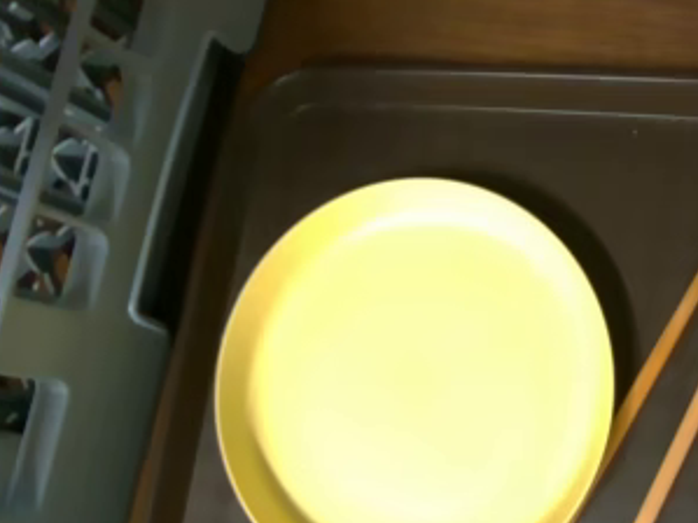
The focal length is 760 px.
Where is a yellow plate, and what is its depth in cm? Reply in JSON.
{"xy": [416, 356], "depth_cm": 34.7}
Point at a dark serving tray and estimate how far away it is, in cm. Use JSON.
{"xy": [633, 157], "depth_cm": 32.9}
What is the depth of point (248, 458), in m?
0.359
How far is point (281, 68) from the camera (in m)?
0.398
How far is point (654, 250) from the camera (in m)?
0.320
